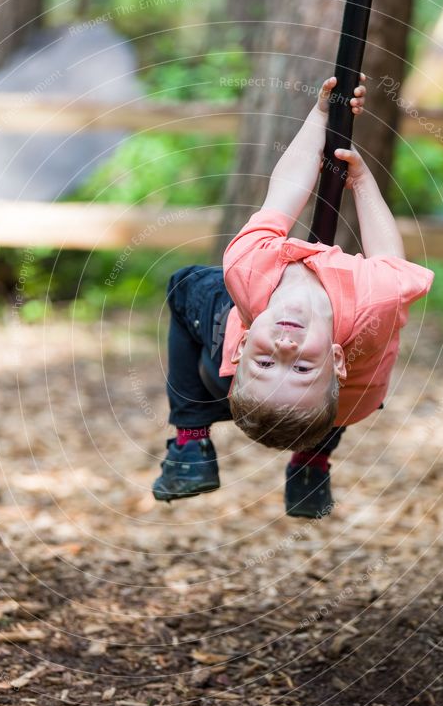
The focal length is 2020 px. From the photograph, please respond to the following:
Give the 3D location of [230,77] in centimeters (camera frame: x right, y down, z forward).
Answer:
(6, -177, 1296)

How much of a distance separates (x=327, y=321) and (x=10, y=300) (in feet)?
29.9

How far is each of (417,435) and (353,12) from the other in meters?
5.15

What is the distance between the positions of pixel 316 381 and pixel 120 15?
18325 mm

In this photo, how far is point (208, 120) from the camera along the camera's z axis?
11.4 metres

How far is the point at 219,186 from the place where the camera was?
44.6 ft

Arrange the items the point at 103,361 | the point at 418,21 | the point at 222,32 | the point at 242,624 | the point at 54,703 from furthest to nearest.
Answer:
the point at 418,21
the point at 222,32
the point at 103,361
the point at 242,624
the point at 54,703

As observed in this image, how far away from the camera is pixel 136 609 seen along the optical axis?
20.7ft

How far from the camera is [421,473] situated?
28.2 ft

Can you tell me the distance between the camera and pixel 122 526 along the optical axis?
7635mm

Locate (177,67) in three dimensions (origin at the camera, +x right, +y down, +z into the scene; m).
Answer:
(-0.31, -2.03, 14.40)

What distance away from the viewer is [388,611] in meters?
6.10

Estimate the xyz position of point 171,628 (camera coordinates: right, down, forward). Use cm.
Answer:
(-15, 83, 609)

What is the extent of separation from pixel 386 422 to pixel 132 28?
38.8ft

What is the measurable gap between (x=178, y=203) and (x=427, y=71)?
9075 mm

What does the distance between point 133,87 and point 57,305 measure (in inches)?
90.7

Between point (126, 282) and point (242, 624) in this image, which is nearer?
point (242, 624)

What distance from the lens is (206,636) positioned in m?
6.01

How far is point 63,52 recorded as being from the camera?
599 inches

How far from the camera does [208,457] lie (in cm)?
527

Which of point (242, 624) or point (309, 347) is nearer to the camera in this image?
point (309, 347)

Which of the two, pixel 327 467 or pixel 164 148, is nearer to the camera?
pixel 327 467

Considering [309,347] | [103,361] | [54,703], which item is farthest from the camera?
[103,361]
